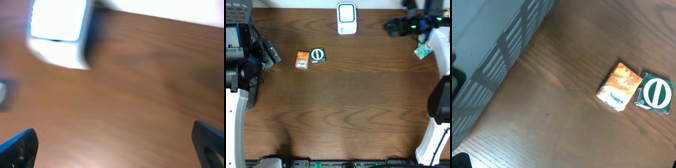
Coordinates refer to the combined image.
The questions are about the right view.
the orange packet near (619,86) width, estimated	5.3 cm.
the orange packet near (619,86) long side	7.6 cm.
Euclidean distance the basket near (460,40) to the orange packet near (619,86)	27.0 cm.
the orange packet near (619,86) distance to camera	37.1 cm.
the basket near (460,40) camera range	16.8 cm.
